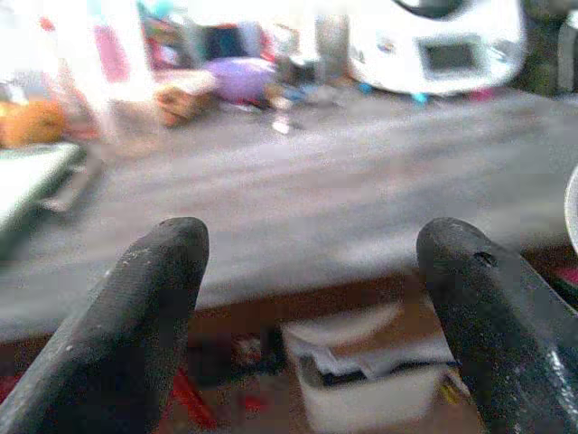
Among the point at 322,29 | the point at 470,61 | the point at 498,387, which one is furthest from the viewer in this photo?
the point at 322,29

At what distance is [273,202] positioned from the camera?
351 mm

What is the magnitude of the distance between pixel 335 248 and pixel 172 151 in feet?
1.023

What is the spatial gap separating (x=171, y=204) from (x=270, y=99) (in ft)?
1.205

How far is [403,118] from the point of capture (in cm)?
54.7

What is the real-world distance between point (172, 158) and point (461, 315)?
45.5 cm

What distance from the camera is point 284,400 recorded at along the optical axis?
93.3 centimetres

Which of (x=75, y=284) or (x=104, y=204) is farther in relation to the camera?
(x=104, y=204)

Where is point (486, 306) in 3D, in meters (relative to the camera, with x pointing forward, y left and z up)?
(0.069, -0.036, -0.017)

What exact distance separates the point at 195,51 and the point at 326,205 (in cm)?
61.2

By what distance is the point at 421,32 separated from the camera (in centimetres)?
62.7

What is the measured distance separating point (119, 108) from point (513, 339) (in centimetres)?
51.1

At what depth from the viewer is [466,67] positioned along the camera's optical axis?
0.620m

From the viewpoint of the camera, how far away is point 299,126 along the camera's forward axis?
549 mm

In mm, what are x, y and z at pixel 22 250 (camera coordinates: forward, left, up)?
(315, 233, -28)

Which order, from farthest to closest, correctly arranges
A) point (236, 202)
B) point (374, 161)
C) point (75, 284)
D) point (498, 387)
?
point (374, 161) → point (236, 202) → point (75, 284) → point (498, 387)

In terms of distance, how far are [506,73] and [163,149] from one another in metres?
0.570

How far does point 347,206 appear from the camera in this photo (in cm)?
33.5

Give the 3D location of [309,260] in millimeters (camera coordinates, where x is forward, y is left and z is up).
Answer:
(274, -12, -32)

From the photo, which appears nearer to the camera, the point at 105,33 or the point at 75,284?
the point at 75,284

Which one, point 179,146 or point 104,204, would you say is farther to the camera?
point 179,146

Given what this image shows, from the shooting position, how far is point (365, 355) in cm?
73.2

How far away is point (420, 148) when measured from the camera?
17.41 inches
